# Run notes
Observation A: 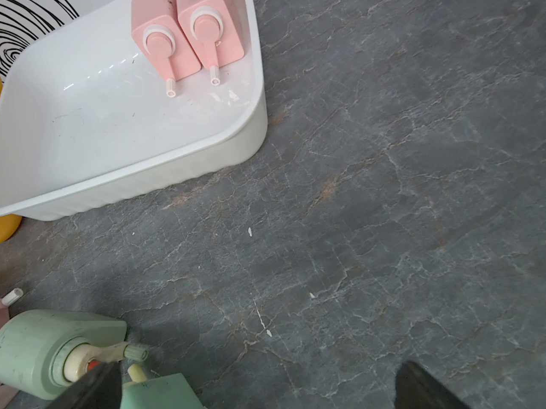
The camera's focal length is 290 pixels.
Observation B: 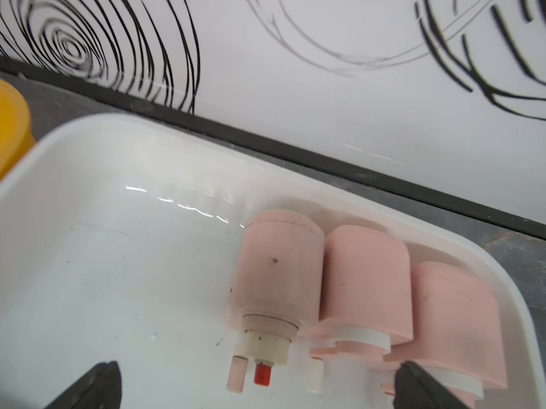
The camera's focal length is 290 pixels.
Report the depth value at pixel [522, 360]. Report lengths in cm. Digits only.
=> 18.9
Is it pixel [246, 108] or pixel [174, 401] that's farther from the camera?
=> pixel [246, 108]
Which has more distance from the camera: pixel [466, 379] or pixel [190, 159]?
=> pixel [190, 159]
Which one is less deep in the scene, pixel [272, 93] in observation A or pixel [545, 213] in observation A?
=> pixel [545, 213] in observation A
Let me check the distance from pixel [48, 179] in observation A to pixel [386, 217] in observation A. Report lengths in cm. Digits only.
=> 43.1
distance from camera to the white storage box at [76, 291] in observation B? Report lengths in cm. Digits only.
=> 20.9
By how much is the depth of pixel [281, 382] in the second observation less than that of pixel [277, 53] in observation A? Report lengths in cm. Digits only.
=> 14.2
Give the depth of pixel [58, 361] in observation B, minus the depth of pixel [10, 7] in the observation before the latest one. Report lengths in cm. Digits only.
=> -26.1
